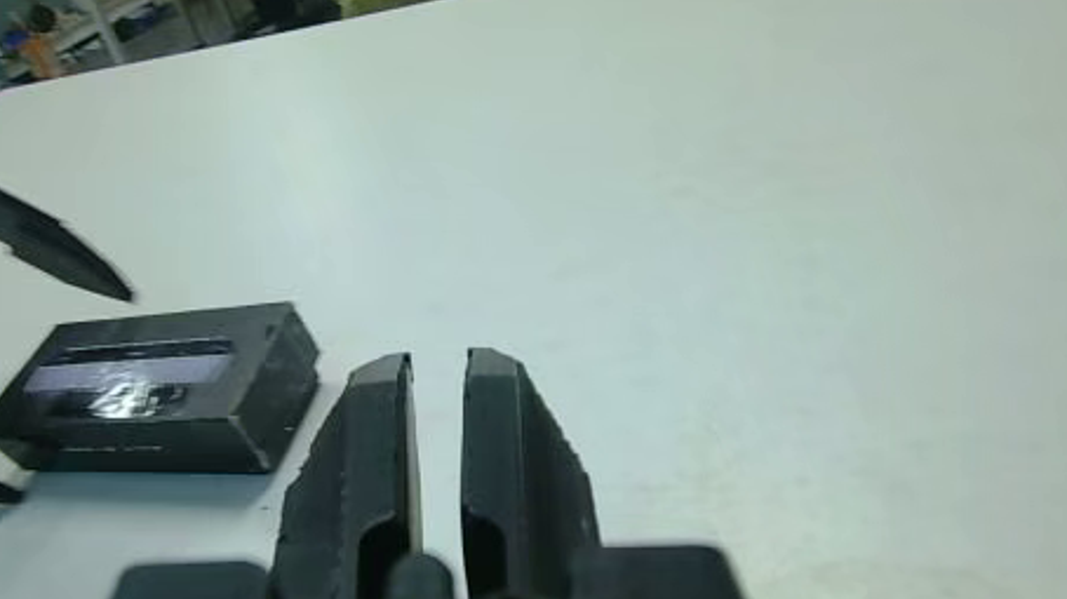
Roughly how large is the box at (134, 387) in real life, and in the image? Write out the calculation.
Actual span ≈ 11.8 cm
Opposite edges: (5, 387), (316, 387)
Span in the image = 316 - 5 = 311 px
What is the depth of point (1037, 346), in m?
0.192
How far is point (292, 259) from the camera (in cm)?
34.4
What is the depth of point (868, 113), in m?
0.309
